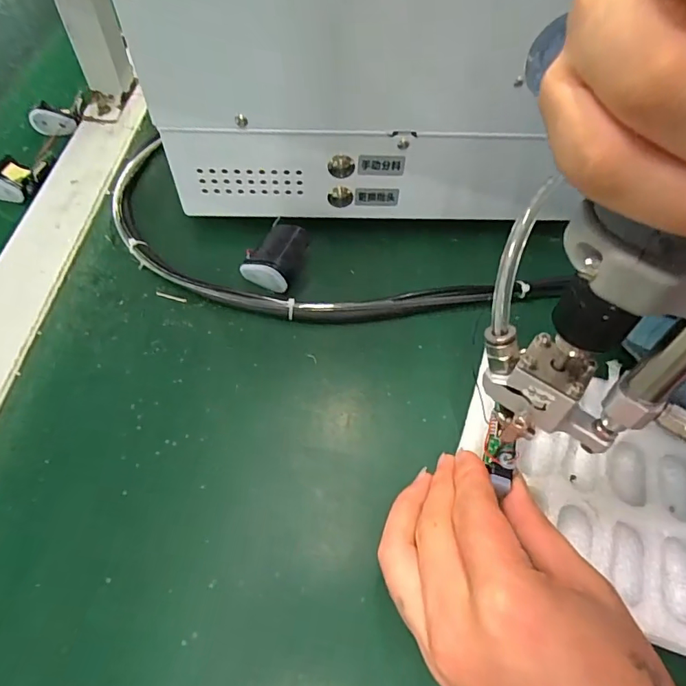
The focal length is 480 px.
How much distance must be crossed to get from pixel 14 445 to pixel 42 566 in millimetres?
69

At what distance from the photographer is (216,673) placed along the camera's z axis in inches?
8.27

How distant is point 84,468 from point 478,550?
8.07 inches

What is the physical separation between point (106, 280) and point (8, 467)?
131mm

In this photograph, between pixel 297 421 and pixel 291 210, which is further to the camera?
pixel 291 210

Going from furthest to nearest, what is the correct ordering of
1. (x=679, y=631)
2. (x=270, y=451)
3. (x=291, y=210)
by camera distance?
(x=291, y=210) > (x=270, y=451) > (x=679, y=631)

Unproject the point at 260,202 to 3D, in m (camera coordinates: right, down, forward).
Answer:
(-0.057, -0.098, 0.336)

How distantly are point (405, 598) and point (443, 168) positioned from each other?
25.0 centimetres

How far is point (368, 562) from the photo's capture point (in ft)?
0.778

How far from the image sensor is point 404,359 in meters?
0.304

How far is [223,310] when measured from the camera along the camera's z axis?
12.52 inches

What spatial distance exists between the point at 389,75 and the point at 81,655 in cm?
34.9

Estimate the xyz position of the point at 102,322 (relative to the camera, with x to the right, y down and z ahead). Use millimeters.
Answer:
(-154, -13, 310)

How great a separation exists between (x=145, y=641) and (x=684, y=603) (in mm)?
245

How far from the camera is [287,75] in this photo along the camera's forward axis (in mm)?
304

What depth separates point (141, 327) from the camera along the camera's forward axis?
12.13 inches

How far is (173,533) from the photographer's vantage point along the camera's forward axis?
0.240 m

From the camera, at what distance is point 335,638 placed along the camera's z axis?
220 mm

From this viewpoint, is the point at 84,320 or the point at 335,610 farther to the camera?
the point at 84,320

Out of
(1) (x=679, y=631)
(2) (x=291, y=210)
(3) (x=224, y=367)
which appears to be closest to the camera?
(1) (x=679, y=631)

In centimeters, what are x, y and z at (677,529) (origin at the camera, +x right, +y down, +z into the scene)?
(16.0, 9.0, 23.2)

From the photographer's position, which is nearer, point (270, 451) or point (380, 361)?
point (270, 451)

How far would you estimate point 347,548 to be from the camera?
0.241m
